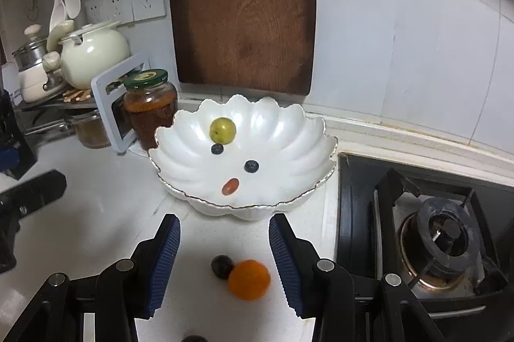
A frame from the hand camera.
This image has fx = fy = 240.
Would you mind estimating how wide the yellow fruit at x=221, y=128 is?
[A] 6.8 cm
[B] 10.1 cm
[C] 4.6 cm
[C]
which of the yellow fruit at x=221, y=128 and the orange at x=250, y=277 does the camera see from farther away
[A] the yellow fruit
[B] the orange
[A]
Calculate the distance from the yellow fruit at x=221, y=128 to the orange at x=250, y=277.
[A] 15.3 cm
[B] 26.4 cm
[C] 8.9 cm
[B]
